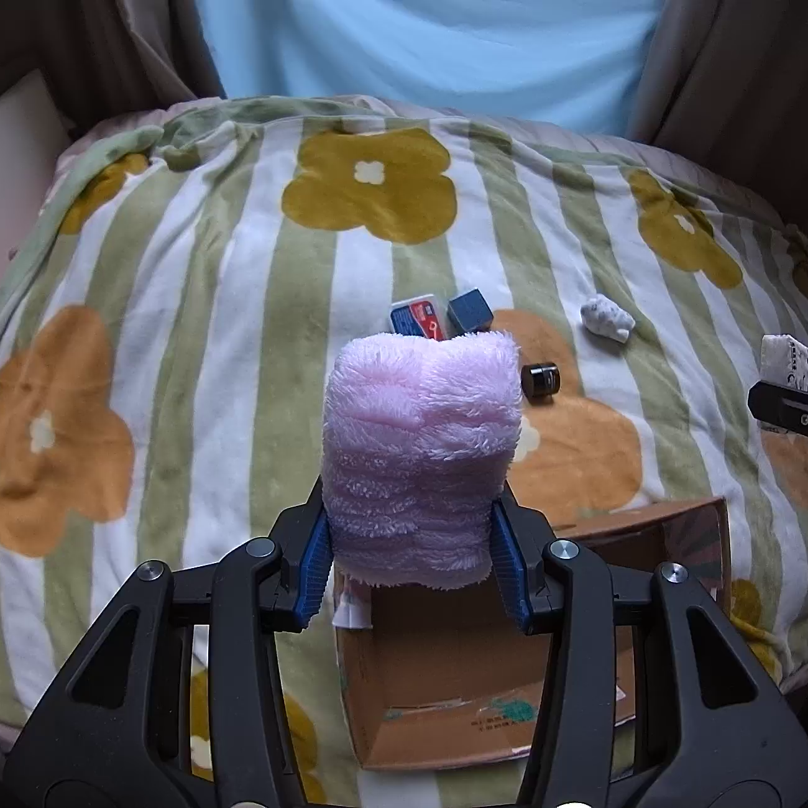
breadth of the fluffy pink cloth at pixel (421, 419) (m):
0.048
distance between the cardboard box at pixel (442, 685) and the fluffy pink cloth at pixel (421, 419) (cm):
33.7
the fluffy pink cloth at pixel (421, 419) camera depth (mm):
92
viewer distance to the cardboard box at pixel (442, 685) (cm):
28.3
